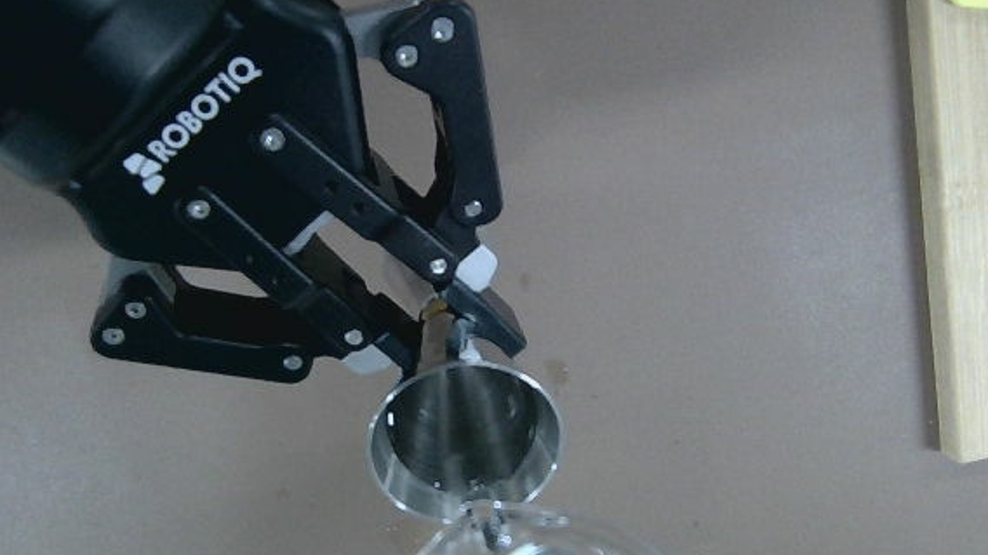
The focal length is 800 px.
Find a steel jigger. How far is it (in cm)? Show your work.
Position in the image: (463, 435)
Endpoints: (392, 391), (555, 469)
Span in pixels = sqrt((555 - 392)^2 + (469 - 391)^2) = 181 px
Actual span: about 4.7 cm
Distance = focal length * actual span / span in pixels = 800 * 4.7 / 181 = 20.8 cm
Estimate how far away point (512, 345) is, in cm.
24.5
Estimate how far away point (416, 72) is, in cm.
18.7
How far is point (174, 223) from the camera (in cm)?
19.6
